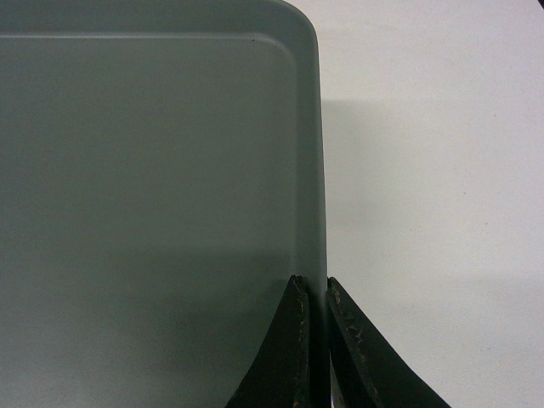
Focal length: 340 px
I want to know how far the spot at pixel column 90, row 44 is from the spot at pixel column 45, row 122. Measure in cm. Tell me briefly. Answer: About 4.5 cm.
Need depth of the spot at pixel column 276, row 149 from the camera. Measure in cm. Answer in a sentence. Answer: The depth is 13.4 cm.
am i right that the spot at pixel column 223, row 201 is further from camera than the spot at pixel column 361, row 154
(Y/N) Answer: N
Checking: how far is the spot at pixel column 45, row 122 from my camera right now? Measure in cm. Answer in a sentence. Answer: Its depth is about 14.0 cm.
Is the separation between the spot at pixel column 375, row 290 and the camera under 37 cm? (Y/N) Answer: Y
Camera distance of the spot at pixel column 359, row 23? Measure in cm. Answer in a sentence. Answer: The depth is 29.8 cm.
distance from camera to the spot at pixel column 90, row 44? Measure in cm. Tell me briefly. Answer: About 15.8 cm.
